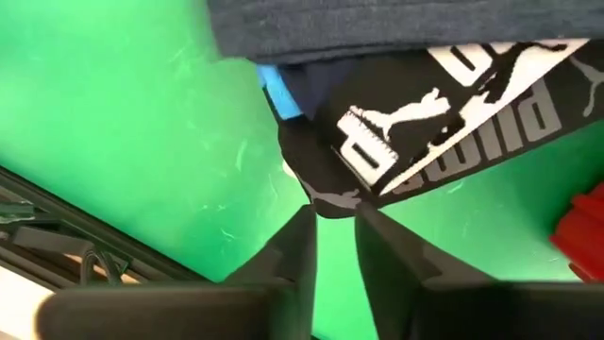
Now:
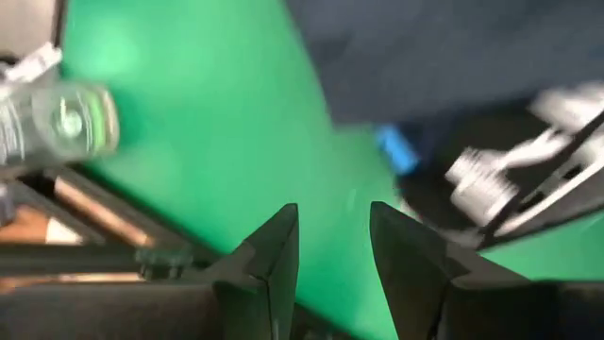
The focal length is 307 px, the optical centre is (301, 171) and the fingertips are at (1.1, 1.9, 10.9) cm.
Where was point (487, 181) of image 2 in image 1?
[374, 140]
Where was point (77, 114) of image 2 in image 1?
out of view
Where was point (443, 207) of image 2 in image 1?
[327, 167]
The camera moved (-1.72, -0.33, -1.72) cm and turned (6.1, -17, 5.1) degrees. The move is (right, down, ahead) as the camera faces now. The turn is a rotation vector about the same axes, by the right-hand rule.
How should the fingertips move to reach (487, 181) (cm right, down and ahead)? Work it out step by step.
In image 1: (374, 140)
Lens distortion: too large to triangulate
Estimated depth ~ 12.5 cm
Right of the camera = (x - centre x) * depth / focal length = (487 - 301) * 12.5 / 307 = 7.6 cm
Down from the camera = (y - centre y) * depth / focal length = (181 - 171) * 12.5 / 307 = 0.4 cm
Offset = (right, down, depth) - fingertips = (7.6, 0.4, 12.5) - (1.1, 1.9, 10.9) = (6.5, -1.5, 1.6) cm
Is that point where the fingertips would close? no
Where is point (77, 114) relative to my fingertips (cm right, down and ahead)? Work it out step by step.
In image 1: out of view, so can't triangulate
Estimated depth ~ 26.5 cm
Right of the camera ~ -19.6 cm
Down from the camera ~ -4.9 cm
Offset = (right, down, depth) - fingertips = (-19.6, -4.9, 26.5) - (1.1, 1.9, 10.9) = (-20.7, -6.8, 15.6) cm
Is that point where the fingertips would close? no
